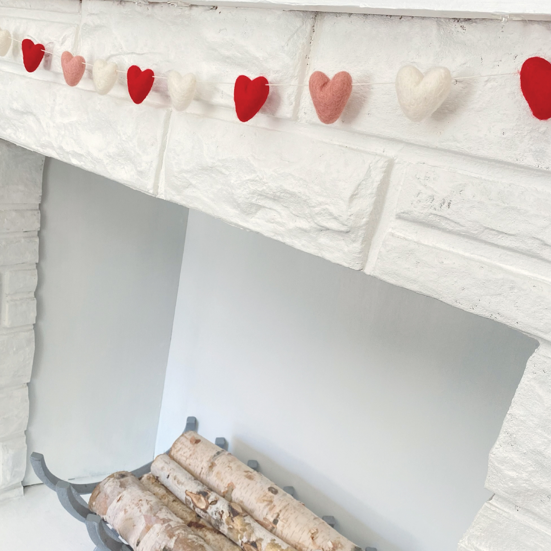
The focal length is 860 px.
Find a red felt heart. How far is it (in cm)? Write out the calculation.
Position in the image: (249, 96)
Edges: (241, 122), (257, 76)
Apparent size = √((257 - 241)² + (122 - 76)²) = 49 px
Actual size ≈ 4.5 cm
Depth = focal length · actual size / apparent size = 860 · 4.5 / 49 = 79.0 cm
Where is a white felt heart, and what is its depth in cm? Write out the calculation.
Position in the image: (422, 91)
Edges: (400, 106), (449, 72)
Apparent size = √((449 - 400)² + (106 - 72)²) = 60 px
Actual size ≈ 4.8 cm
Depth = focal length · actual size / apparent size = 860 · 4.8 / 60 = 68.8 cm
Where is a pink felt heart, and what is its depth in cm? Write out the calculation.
Position in the image: (330, 94)
Edges: (325, 123), (337, 73)
Apparent size = √((337 - 325)² + (123 - 73)²) = 51 px
Actual size ≈ 4.6 cm
Depth = focal length · actual size / apparent size = 860 · 4.6 / 51 = 77.6 cm
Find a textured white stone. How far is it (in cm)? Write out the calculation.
Position in the image: (277, 185)
Edges: (166, 150), (376, 215)
Apparent size = √((376 - 166)² + (215 - 150)²) = 220 px
Actual size ≈ 21.3 cm
Depth = focal length · actual size / apparent size = 860 · 21.3 / 220 = 83.3 cm
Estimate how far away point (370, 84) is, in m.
0.748
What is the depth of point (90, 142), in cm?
104.4
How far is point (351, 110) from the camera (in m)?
0.777
